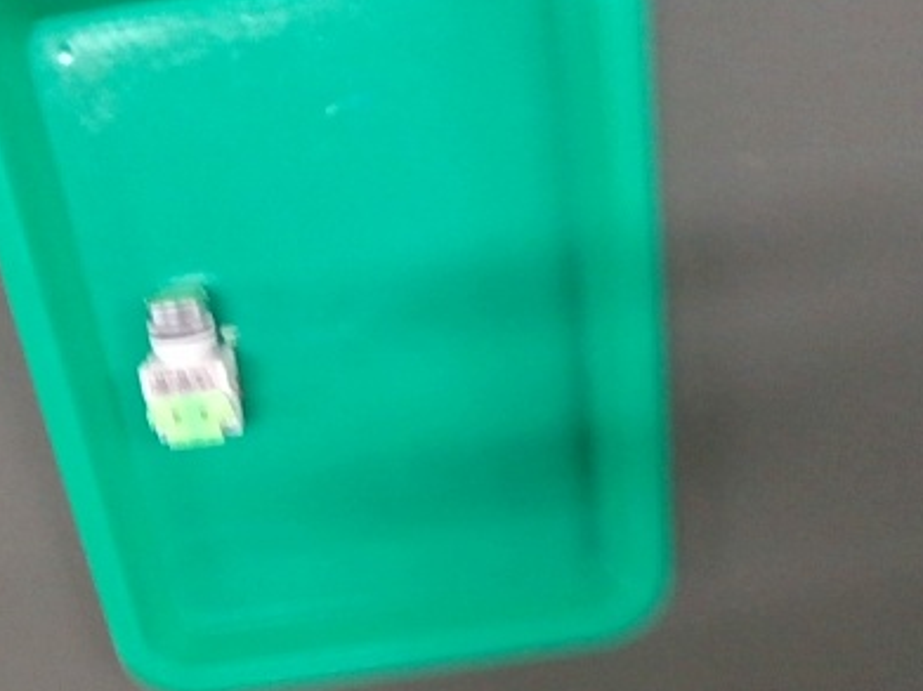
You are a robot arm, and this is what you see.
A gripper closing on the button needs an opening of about 39 millimetres.
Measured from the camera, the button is 384 millimetres away.
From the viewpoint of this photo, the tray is 412 millimetres away.
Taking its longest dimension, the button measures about 67 millimetres.
